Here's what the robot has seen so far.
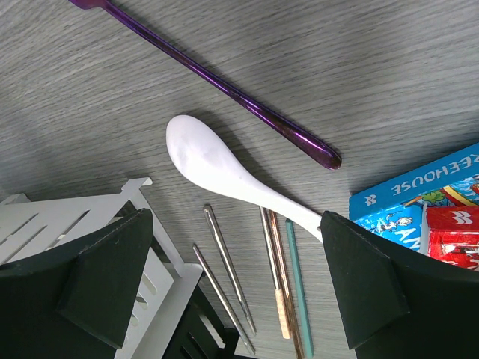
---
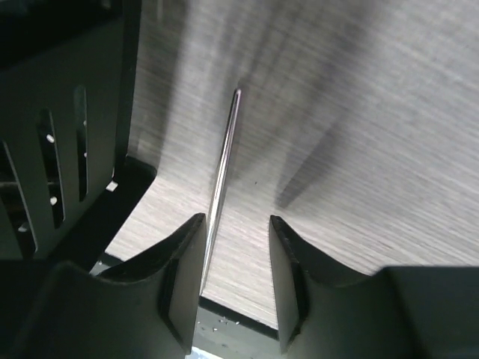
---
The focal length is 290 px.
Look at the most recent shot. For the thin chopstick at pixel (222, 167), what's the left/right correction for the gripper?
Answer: Left by 0.6 cm.
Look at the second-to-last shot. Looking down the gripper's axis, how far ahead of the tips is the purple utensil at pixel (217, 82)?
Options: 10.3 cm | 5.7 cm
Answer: 5.7 cm
